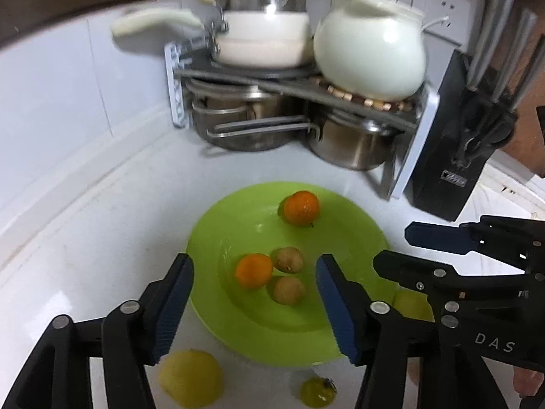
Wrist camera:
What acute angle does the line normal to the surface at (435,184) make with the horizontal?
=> 7°
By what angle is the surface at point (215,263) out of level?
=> 22°
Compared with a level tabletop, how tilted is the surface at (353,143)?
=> 86°
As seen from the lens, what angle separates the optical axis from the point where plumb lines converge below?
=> 45°
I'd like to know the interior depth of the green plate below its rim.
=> 15 millimeters
